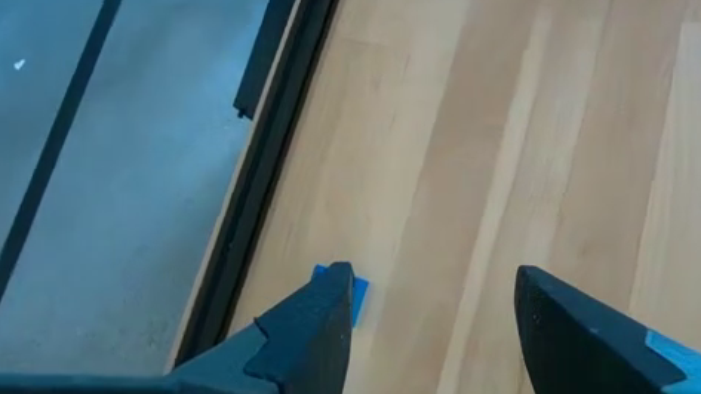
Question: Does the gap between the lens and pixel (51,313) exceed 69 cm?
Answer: Yes.

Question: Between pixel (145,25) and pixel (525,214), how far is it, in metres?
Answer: ~1.636 m.

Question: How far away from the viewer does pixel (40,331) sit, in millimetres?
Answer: ~1431 mm.

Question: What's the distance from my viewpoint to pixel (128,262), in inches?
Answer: ~55.0 in.

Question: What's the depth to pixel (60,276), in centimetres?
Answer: ~146.0 cm.

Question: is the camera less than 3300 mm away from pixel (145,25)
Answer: Yes.

